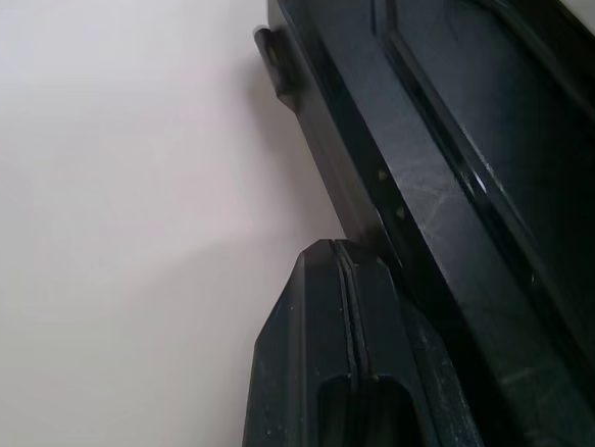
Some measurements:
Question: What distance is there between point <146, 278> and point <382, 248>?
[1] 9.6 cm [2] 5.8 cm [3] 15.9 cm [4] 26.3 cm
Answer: [2]

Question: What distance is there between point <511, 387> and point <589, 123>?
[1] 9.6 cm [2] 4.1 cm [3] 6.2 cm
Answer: [3]

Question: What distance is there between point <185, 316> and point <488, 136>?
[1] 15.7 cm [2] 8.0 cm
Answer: [2]

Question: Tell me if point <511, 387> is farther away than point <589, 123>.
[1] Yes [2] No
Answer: [2]

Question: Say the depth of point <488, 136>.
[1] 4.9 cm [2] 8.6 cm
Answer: [2]

